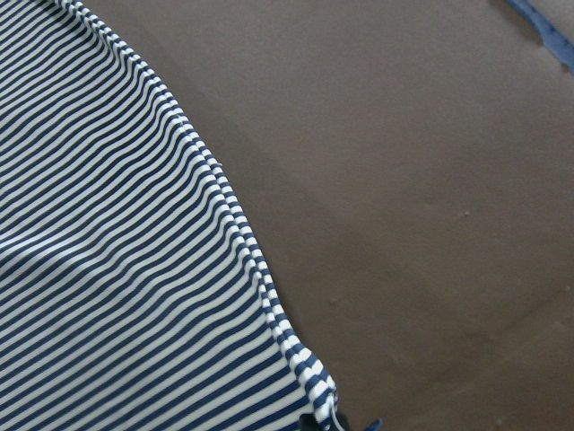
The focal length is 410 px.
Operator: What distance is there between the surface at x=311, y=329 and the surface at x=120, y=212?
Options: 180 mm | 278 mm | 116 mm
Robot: 116 mm
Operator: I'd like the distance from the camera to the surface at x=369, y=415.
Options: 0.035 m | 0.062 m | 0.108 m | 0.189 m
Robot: 0.189 m
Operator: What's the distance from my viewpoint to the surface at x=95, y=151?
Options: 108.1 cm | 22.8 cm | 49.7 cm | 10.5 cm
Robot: 22.8 cm
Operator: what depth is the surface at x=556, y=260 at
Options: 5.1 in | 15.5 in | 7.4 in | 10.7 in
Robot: 7.4 in
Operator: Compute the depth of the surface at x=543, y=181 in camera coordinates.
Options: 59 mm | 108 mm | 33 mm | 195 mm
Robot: 195 mm
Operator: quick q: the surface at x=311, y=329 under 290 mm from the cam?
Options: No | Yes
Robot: Yes
